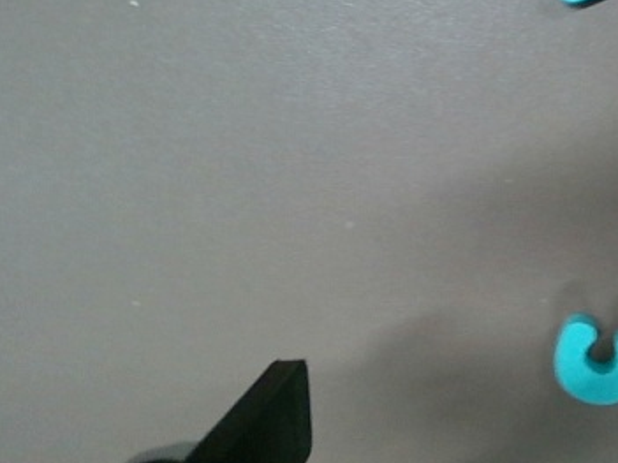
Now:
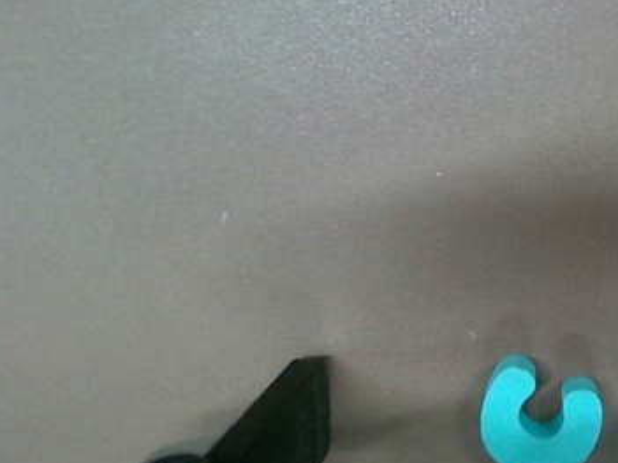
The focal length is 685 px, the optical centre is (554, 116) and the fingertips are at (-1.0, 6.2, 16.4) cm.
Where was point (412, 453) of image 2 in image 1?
[505, 390]
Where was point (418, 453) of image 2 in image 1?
[509, 390]
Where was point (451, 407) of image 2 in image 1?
[532, 355]
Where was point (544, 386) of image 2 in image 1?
[602, 335]
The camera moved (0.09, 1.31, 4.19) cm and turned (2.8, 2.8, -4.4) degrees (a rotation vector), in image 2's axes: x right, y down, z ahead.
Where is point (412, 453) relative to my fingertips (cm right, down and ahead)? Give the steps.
Same point in image 1: (505, 390)
Lens distortion: small
Corrected for the turn = (505, 390) rotated by (-2.8, -2.8, 4.4) degrees = (447, 425)
Disparity in x = 447 - 412 = 35 px
Pixels from centre = 447 - 554 = -107 px
Depth = (focal length · move right - pixels from centre · move ahead) / disparity = (685 · 0.09 - (-107) · 4.19) / 35 = (61.65 - (-448.33)) / 35 = 509.98 / 35 = 14.6 cm
Right of the camera = (x - centre x) · depth / focal length = (412 - 554) · 14.6 / 685 = -3.0 cm
Down from the camera = (y - centre y) · depth / focal length = (453 - 116) · 14.6 / 685 = 7.2 cm
Offset = (right, down, depth) - fingertips = (-3.0, 7.2, 14.6) - (-1.0, 6.2, 16.4) = (-2.0, 1.0, -1.8) cm
Would the fingertips close on that exact spot? maybe
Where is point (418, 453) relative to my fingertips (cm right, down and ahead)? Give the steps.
Same point in image 1: (509, 390)
Lens distortion: small
Corrected for the turn = (509, 390) rotated by (-2.8, -2.8, 4.4) degrees = (451, 425)
Disparity in x = 451 - 418 = 33 px
Pixels from centre = 451 - 554 = -103 px
Depth = (focal length · move right - pixels from centre · move ahead) / disparity = (685 · 0.09 - (-103) · 4.19) / 33 = (61.65 - (-431.57)) / 33 = 493.22 / 33 = 14.9 cm
Right of the camera = (x - centre x) · depth / focal length = (418 - 554) · 14.9 / 685 = -3.0 cm
Down from the camera = (y - centre y) · depth / focal length = (453 - 116) · 14.9 / 685 = 7.3 cm
Offset = (right, down, depth) - fingertips = (-3.0, 7.3, 14.9) - (-1.0, 6.2, 16.4) = (-2.0, 1.1, -1.5) cm
Would the fingertips close on that exact spot? maybe
